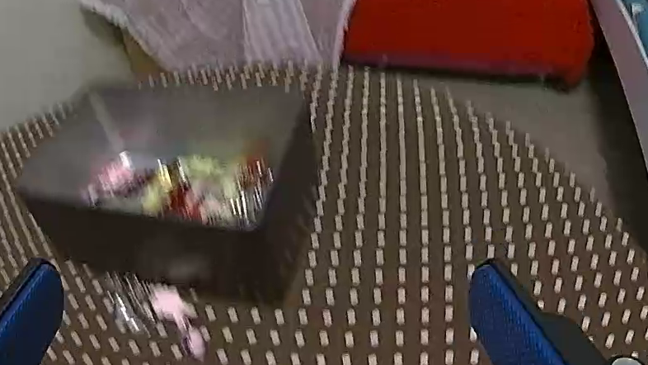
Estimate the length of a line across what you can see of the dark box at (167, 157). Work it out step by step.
Real size ~ 11.3 cm
Opposite edges: (156, 283), (175, 82)
Size in pixels = sqrt((175 - 156)**2 + (283 - 82)**2) = 202 px
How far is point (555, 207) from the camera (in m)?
0.255
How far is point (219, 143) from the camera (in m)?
0.311
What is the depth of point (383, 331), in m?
0.225
